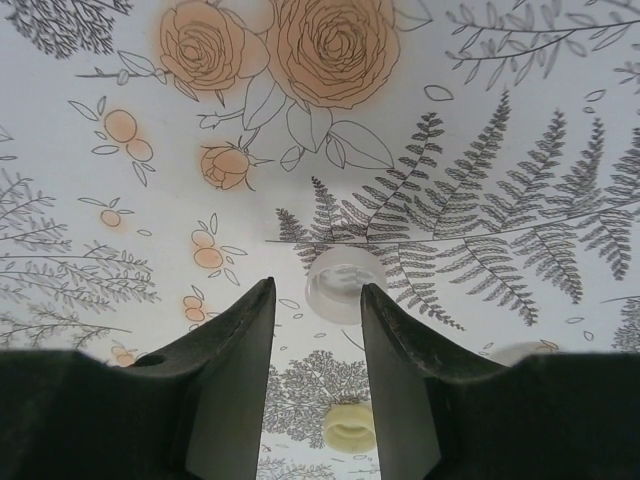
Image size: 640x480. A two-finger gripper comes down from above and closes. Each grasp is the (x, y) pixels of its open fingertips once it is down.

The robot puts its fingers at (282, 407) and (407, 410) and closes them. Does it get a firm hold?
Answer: No

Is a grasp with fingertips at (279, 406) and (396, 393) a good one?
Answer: No

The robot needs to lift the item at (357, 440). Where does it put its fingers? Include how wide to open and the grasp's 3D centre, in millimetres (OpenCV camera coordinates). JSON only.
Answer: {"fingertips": [[303, 424], [386, 431]], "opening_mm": 47, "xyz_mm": [13, 109, 224]}

